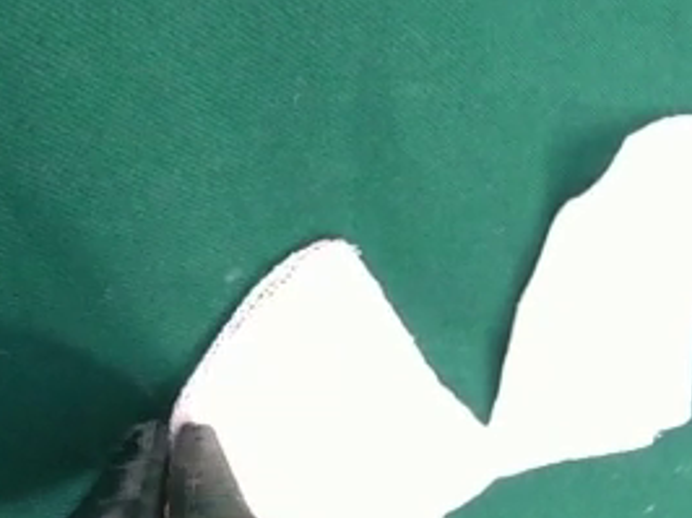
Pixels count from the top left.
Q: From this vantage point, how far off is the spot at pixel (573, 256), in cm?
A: Around 18.6 centimeters.
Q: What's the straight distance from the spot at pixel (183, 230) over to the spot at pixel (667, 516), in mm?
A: 179 millimeters or so.
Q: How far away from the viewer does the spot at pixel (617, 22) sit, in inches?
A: 6.7 inches from the camera.
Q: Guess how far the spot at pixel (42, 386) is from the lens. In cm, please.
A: I'd estimate 13.3 centimeters.
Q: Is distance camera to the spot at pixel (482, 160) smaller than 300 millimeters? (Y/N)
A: Y
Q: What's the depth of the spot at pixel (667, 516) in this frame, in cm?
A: Estimated at 26.5 centimeters.
